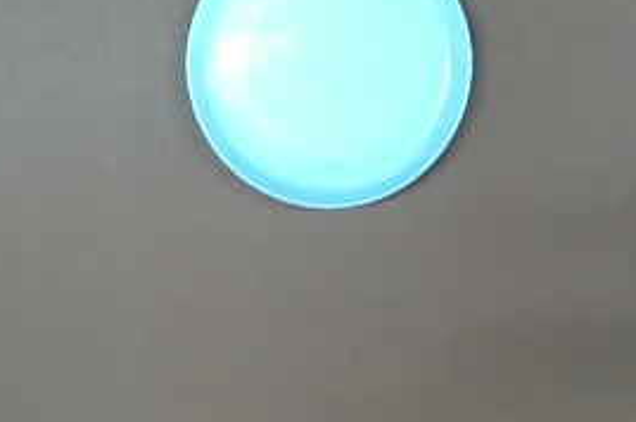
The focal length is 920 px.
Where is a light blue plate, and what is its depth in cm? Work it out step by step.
Location: (331, 32)
Edges: (188, 62), (471, 62)
Span in the image = 471 - 188 = 283 px
Physical span ≈ 18.4 cm
Depth = focal length × physical span / span in the image = 920 × 18.4 / 283 = 59.8 cm
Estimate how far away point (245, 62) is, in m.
0.606
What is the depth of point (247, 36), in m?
0.604
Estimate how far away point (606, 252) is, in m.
0.624
